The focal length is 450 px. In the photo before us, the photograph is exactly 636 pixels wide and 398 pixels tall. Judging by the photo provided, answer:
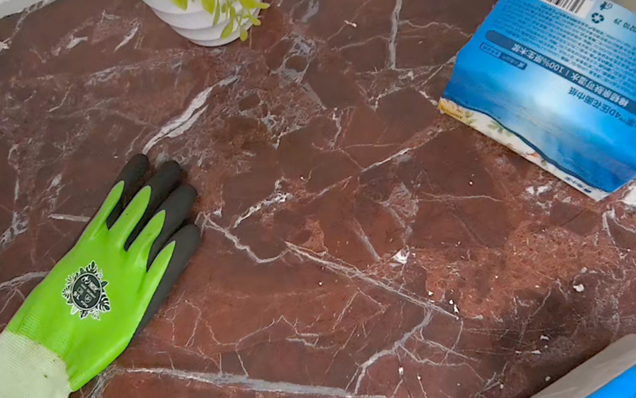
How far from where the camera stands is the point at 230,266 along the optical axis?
36.6cm

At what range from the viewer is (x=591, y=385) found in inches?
10.51

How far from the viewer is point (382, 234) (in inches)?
14.28

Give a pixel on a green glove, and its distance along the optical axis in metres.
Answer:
[104, 285], 0.351 metres

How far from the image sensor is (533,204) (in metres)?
0.359

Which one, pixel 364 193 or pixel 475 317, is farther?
pixel 364 193

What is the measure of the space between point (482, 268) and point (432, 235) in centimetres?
4.2

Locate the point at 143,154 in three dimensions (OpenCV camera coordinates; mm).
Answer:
(-157, -37, 387)

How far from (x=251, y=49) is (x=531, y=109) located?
0.788 feet

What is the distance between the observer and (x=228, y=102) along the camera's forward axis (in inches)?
16.00

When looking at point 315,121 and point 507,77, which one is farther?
point 315,121

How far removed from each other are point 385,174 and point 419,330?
11.8 centimetres

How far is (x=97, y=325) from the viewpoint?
0.347 meters

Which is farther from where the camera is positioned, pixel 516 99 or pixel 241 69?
pixel 241 69

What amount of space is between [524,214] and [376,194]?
0.110 m

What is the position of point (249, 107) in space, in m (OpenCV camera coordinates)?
(-0.063, -0.077, 0.403)

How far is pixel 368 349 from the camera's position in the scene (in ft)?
1.118

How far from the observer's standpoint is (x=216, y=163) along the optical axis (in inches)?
15.42
